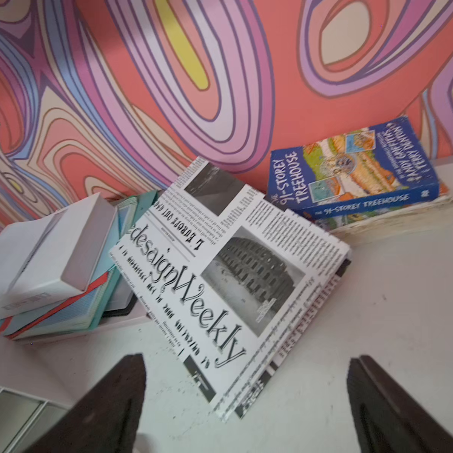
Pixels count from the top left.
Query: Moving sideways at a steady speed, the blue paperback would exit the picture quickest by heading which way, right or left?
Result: right
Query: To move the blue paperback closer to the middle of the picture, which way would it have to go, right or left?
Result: left
